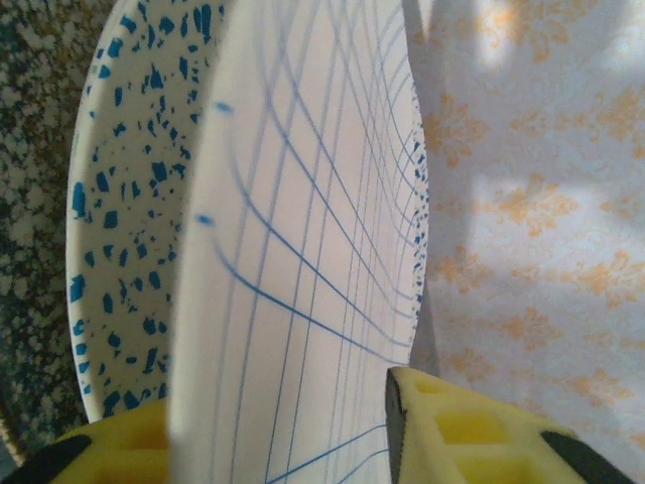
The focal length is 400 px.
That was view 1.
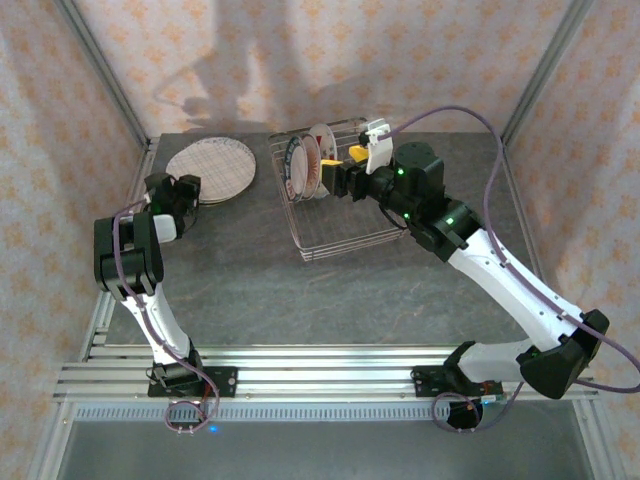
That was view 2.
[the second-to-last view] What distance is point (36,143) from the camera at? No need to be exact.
82 mm

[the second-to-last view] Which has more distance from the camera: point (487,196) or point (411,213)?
point (487,196)

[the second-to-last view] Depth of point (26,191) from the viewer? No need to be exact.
80 mm

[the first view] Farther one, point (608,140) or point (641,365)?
point (641,365)

